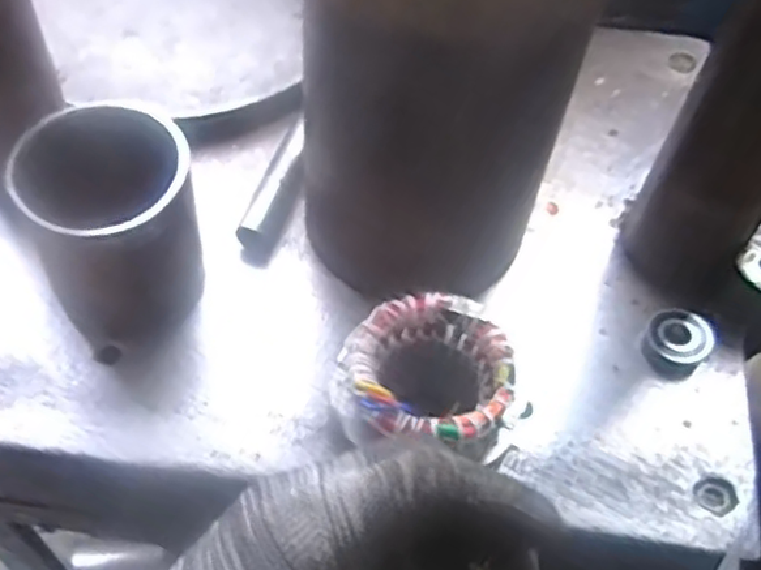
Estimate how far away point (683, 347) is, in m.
0.45
